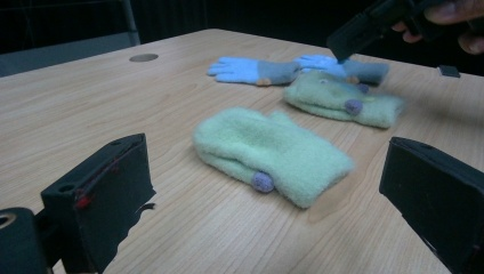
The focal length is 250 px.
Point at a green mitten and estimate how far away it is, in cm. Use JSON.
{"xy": [267, 152], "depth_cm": 18.0}
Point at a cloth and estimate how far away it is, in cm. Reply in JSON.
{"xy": [235, 70], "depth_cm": 35.4}
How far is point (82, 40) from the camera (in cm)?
119.7
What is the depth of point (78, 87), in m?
0.336
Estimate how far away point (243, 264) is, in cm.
13.2
